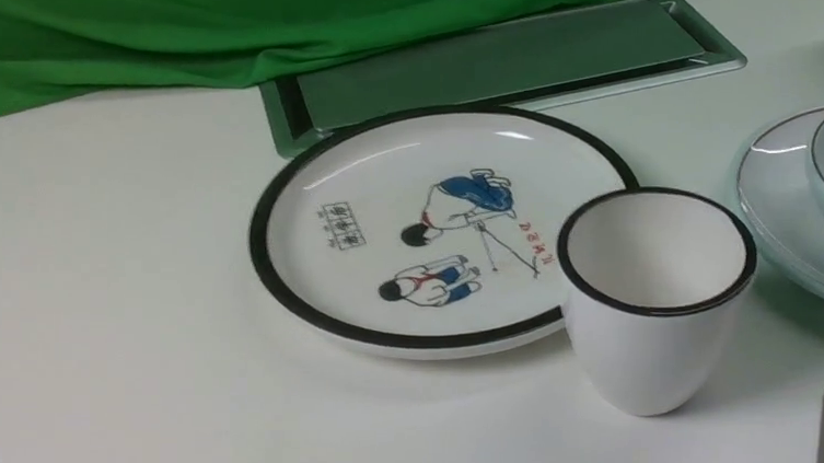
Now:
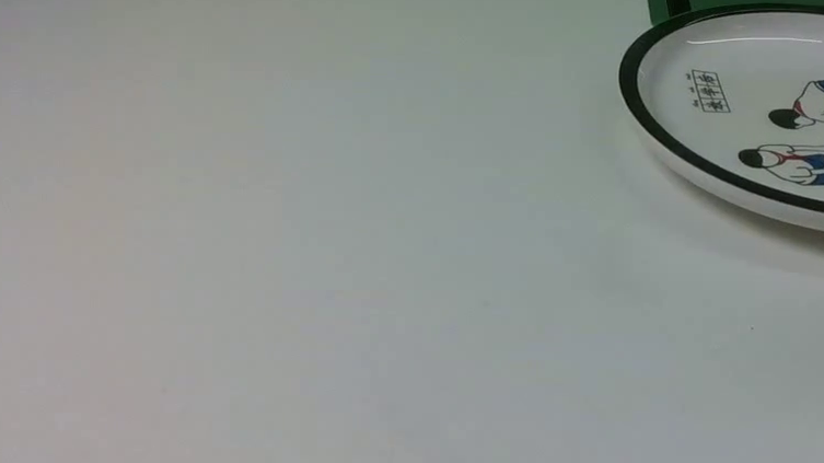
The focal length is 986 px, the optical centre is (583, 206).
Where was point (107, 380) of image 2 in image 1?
out of view
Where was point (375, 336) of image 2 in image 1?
out of view
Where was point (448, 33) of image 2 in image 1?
[71, 225]
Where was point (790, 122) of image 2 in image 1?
[420, 237]
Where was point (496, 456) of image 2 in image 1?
out of view
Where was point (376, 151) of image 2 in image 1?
[25, 396]
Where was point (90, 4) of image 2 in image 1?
out of view
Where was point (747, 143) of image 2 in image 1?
[385, 275]
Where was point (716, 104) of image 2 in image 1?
[351, 238]
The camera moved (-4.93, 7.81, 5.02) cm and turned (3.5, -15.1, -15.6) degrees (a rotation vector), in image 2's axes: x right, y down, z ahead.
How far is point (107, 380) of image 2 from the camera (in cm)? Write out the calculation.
In image 1: out of view, so can't triangulate
Depth by eye ≈ 29.3 cm
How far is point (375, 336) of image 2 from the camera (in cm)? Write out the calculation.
In image 1: out of view, so can't triangulate
Depth by eye ≈ 31.6 cm
